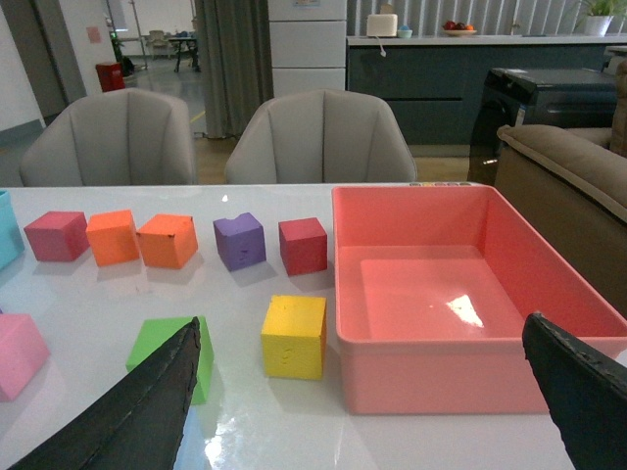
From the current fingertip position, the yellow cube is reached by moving 1.1 inches to the left, 7.8 inches down and 8.0 inches forward.
